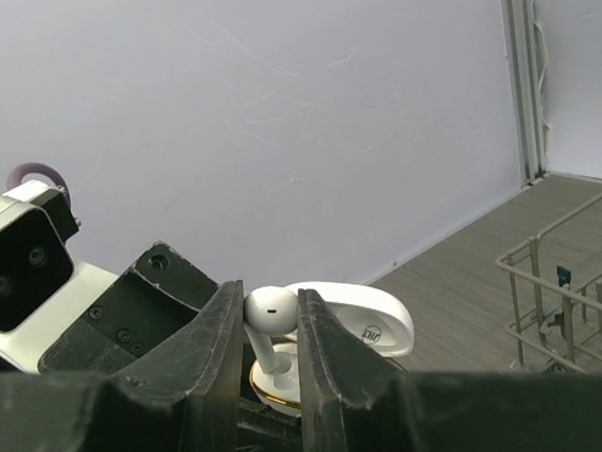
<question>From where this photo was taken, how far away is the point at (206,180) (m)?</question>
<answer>around 0.626 m</answer>
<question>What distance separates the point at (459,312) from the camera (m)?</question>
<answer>around 0.589 m</answer>
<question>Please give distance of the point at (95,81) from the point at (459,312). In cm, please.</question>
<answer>around 50.8 cm</answer>
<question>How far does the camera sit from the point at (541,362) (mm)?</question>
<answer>around 471 mm</answer>
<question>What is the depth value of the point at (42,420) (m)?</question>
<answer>around 0.030 m</answer>
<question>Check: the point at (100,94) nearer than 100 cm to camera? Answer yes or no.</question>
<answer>yes</answer>
